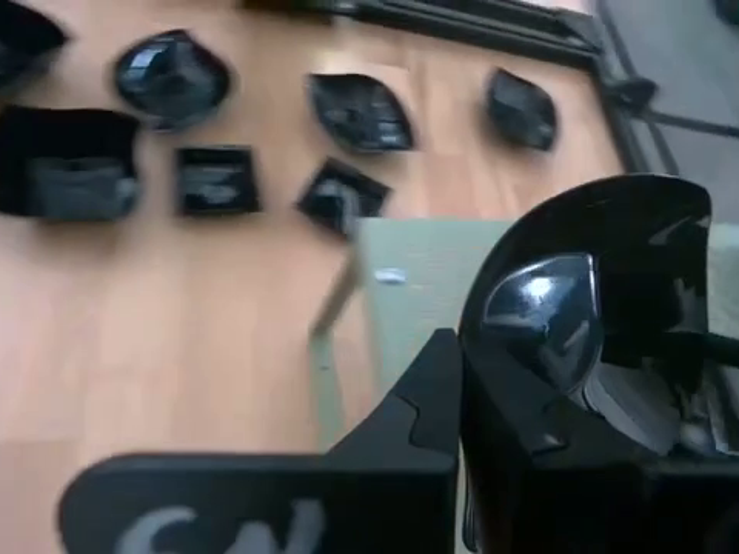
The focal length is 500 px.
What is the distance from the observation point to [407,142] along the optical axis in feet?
1.40

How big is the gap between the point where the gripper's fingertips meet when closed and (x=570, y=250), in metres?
0.04

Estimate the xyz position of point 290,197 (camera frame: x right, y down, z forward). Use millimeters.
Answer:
(-62, -63, 404)

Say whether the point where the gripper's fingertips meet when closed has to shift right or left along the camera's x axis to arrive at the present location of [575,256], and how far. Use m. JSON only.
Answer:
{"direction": "right", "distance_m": 0.033}

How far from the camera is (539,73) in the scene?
56.4 centimetres

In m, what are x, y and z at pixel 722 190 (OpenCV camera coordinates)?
(1.442, -0.355, 1.917)

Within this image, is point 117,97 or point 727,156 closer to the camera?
point 117,97

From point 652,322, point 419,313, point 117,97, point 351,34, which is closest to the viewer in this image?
point 652,322

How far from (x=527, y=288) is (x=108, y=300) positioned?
298 millimetres

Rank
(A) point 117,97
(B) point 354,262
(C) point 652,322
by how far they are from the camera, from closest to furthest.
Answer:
(C) point 652,322 → (B) point 354,262 → (A) point 117,97

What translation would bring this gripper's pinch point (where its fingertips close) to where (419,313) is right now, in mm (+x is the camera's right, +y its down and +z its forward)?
(2, -3, 105)

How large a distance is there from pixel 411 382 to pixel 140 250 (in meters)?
0.32

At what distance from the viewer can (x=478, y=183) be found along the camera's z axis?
1.516 ft

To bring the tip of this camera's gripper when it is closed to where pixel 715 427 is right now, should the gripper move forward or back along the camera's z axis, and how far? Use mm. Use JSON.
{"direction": "forward", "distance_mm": 122}

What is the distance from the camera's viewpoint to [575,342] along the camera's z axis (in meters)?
0.12

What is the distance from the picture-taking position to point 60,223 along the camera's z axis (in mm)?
349

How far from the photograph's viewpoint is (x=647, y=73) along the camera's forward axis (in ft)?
7.04

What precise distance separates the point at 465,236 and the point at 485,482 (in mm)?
168

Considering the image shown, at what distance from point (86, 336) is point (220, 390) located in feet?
0.29

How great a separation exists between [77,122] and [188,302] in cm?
14.6

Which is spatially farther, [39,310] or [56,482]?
[39,310]

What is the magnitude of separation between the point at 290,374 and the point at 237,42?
12.27 inches

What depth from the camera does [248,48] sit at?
464mm

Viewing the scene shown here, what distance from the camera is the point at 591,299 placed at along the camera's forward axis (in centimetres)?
12.3

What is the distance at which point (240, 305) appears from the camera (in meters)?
0.35

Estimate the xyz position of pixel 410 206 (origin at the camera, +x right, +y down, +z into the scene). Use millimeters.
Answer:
(36, -60, 430)
